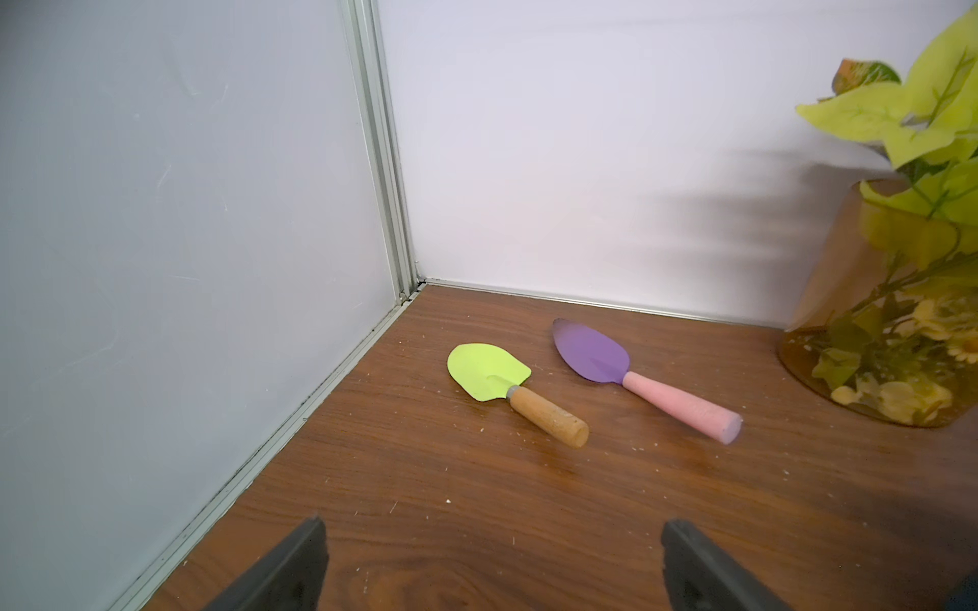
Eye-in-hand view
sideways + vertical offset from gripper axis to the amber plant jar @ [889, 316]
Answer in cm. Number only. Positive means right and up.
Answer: (34.1, -3.2)
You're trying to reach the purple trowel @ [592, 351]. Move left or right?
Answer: right
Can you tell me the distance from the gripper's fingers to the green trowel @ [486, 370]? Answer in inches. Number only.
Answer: 11.0
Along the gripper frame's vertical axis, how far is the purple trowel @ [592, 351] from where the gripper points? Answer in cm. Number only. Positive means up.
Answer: -10.9
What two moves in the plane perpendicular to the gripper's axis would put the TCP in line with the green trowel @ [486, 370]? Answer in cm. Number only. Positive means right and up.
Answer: (-0.4, -11.7)
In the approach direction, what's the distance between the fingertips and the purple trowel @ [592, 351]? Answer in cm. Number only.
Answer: 28.1
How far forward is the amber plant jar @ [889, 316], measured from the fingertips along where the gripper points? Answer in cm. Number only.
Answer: 20.5
